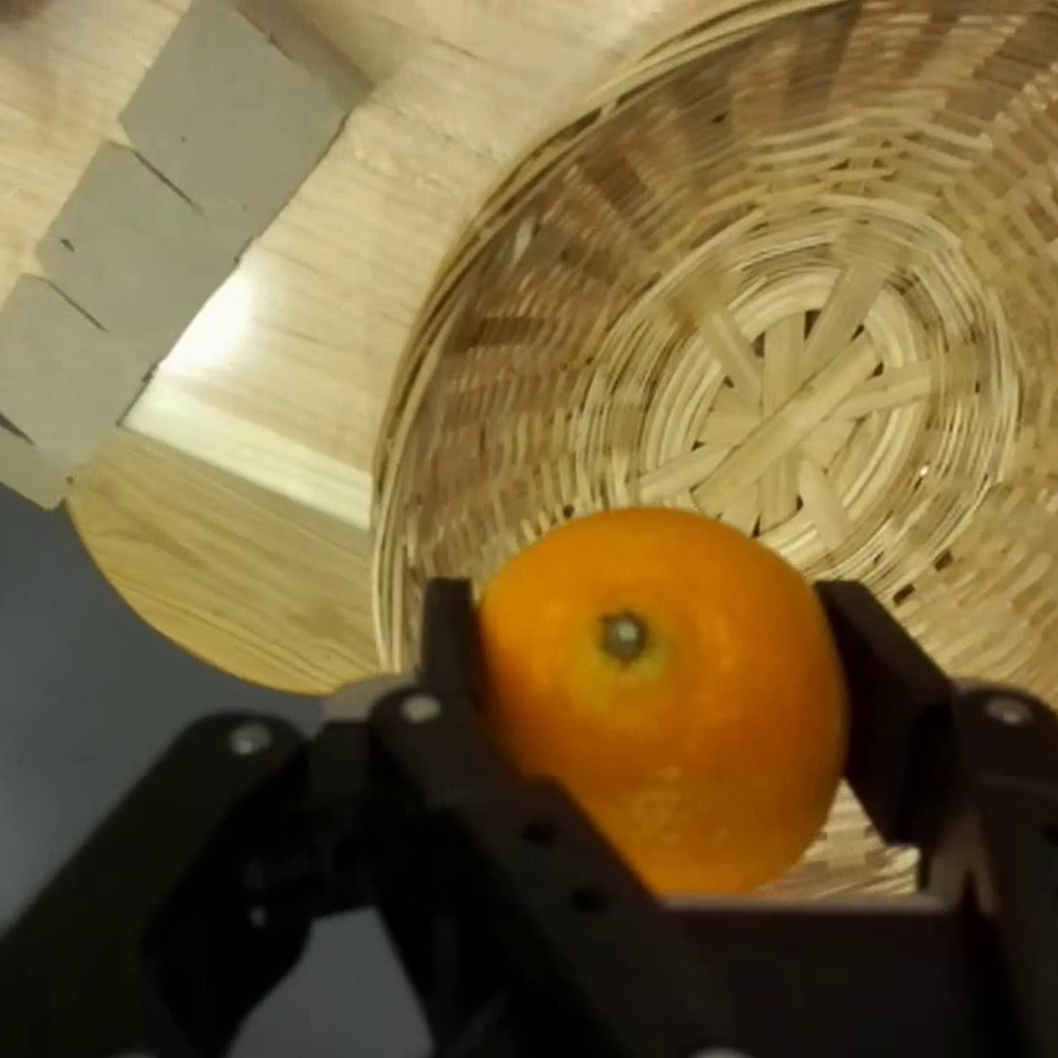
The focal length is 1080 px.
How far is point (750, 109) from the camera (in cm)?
21.8
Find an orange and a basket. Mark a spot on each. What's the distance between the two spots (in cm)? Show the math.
Orange: at (686, 735), depth ≈ 13.4 cm
Basket: at (835, 410), depth ≈ 26.3 cm
Difference in the image plane ≈ 8.4 cm
Depth difference = 26.3 - 13.4 = 12.9 cm
Total distance = sqrt(difference in the image plane^2 + depth difference^2) = sqrt(8.4^2 + 12.9^2) = 15.4 cm
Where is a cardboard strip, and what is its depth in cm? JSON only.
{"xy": [141, 234], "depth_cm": 28.3}
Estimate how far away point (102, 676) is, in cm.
168.1
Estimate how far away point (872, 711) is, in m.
0.14
